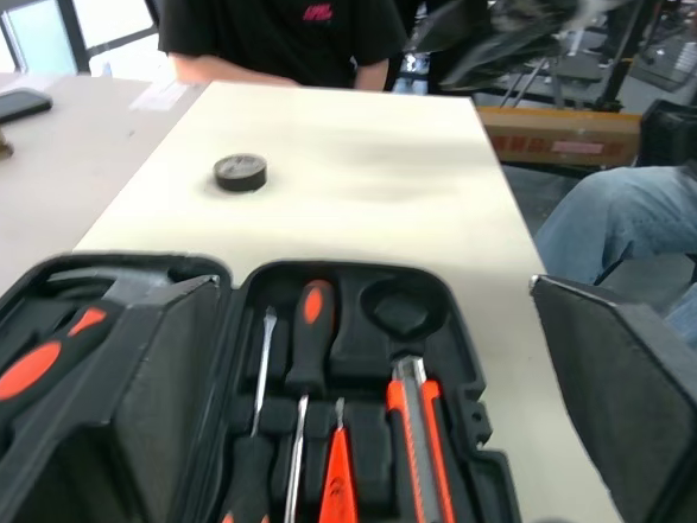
point (x=451, y=362) / point (x=14, y=123) distance (cm): 61.1
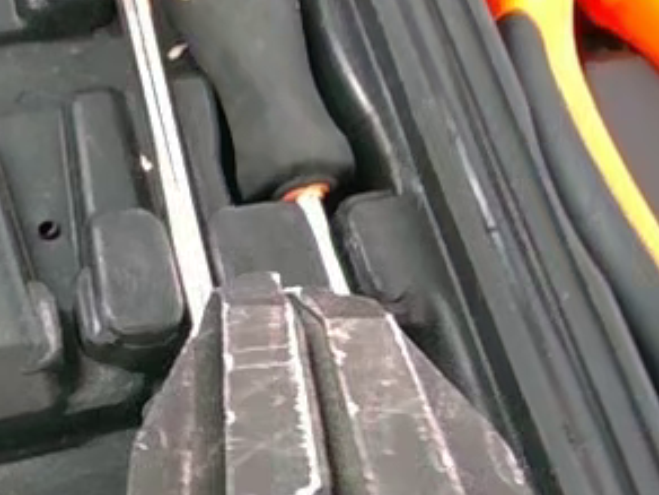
point (x=626, y=480) / point (x=192, y=93) distance (cm): 9.0
